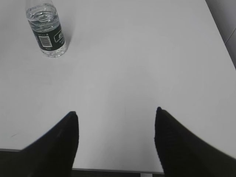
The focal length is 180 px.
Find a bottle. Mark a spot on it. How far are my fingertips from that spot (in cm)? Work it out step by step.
Where the fingertips would meet: pixel (117, 119), depth ≈ 12.1 cm
Bottle: pixel (47, 29), depth ≈ 37.1 cm
Ahead = object depth − fingertip depth = 37.1 − 12.1 = 25.0 cm
Right of the fingertips ≈ -14.4 cm
Down from the fingertips ≈ -13.1 cm
Straight-line distance = √(ahead² + right² + down²) = √(25.0² + (-14.4)² + (-13.1)²) = 31.7 cm
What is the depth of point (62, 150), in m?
0.086
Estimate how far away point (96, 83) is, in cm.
40.2
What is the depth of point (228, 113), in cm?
37.2
